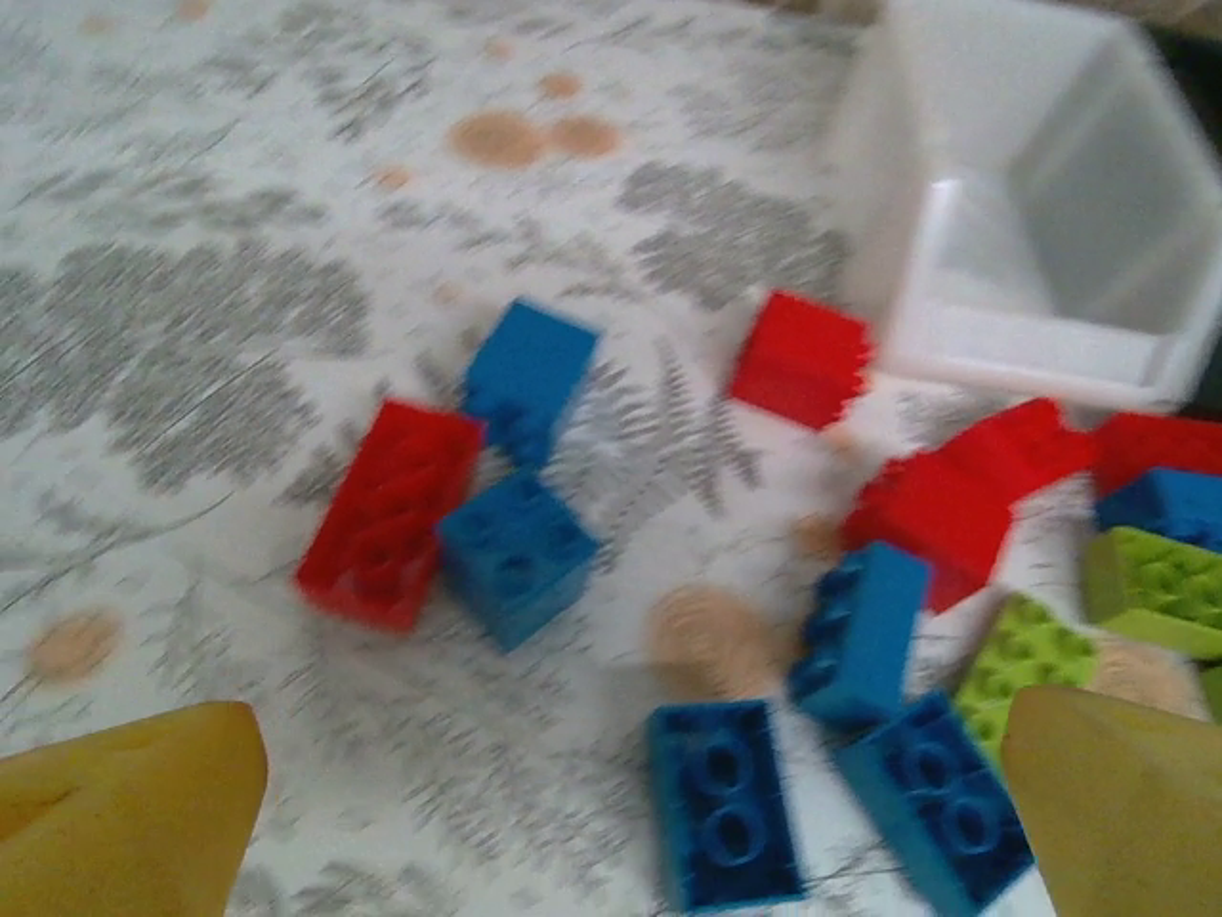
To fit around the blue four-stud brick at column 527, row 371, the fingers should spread 3.3 centimeters.
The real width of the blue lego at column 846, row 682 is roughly 3.0 centimeters.
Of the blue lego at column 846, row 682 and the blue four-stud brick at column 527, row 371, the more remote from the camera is the blue four-stud brick.
